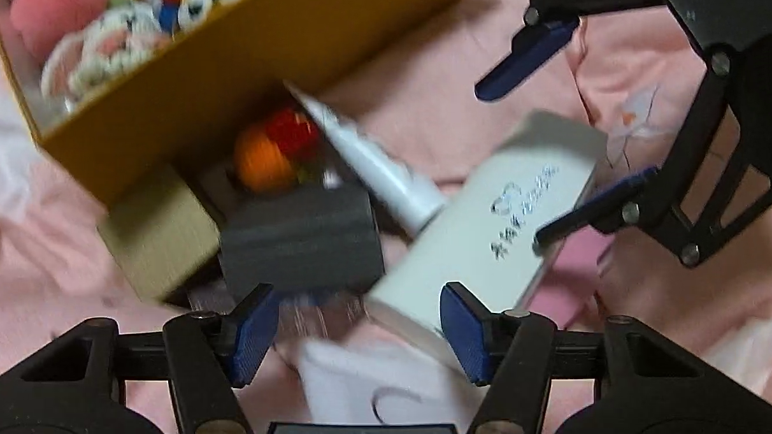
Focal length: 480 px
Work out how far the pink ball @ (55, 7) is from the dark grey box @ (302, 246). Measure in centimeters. Somewhere around 23.9 cm.
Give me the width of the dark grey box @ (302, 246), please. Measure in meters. I'd put it at 0.074 m.
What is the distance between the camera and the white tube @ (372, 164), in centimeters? 23.5 cm from the camera.
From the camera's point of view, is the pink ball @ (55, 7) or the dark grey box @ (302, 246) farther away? It would be the pink ball.
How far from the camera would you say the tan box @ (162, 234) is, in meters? Looks like 0.229 m.
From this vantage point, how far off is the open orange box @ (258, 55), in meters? Somewhere near 0.237 m.
